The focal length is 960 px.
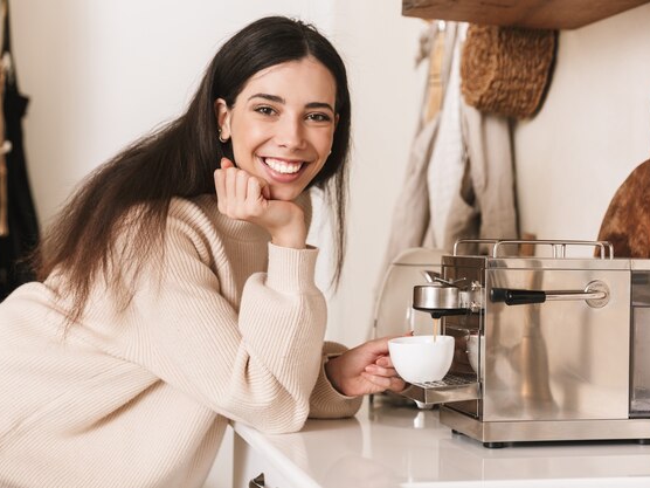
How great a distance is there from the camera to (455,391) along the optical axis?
3.99 ft

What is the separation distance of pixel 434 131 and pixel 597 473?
116 centimetres

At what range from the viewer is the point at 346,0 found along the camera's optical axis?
2833mm

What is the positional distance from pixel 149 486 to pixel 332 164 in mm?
601

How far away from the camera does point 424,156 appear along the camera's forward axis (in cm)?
210

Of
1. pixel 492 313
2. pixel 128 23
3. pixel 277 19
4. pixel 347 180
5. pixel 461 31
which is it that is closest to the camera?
pixel 492 313

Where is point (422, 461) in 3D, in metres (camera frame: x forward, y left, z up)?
(1.12, -0.11, -0.26)

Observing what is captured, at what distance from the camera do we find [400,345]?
1179mm

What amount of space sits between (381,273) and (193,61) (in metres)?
1.01

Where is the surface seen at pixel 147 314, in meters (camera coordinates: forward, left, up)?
(1.31, 0.24, -0.10)

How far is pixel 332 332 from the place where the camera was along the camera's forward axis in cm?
291

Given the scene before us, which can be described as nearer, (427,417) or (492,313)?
(492,313)

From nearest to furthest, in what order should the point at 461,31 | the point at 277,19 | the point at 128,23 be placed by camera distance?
1. the point at 277,19
2. the point at 461,31
3. the point at 128,23

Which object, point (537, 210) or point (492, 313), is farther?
point (537, 210)

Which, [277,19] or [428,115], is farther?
[428,115]

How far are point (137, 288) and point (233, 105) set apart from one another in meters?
0.31

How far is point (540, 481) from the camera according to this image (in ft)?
3.34

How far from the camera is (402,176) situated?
2615 mm

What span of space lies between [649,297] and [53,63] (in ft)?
6.87

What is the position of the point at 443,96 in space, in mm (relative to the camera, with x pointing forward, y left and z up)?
(2090, -260, 322)

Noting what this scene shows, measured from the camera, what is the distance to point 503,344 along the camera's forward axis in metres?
1.20

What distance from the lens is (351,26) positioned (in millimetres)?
2804

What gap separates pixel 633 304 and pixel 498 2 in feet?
2.02
